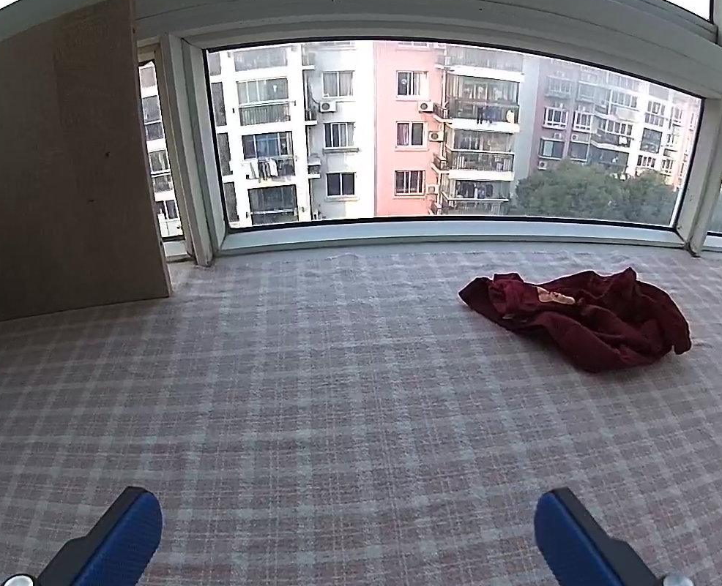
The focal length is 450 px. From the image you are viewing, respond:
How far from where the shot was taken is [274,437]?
36.5 cm

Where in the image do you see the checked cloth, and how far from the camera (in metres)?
(345, 429), 0.374 metres

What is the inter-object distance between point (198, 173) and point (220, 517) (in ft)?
1.493

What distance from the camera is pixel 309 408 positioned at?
39.5cm

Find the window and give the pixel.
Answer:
(447, 136)

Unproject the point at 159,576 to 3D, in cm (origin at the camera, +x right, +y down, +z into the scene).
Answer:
(-14.5, 19.7, 24.9)

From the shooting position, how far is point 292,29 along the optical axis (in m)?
0.493

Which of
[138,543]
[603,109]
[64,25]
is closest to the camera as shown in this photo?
[138,543]

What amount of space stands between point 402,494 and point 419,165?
48.9 centimetres

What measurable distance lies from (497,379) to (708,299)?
465mm

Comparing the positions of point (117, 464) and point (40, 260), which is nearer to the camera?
point (117, 464)

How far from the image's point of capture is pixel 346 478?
330 millimetres

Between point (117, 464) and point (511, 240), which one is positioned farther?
point (511, 240)

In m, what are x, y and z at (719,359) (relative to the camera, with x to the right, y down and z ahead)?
(0.473, 0.066, 0.449)

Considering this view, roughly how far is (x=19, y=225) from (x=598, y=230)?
90.8 centimetres

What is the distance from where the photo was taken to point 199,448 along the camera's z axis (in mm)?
354

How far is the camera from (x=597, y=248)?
687mm

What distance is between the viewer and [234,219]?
0.670m

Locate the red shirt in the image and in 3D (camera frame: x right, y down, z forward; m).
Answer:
[586, 315], at (0.262, 0.019, 0.477)

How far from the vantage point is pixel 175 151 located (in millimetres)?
550
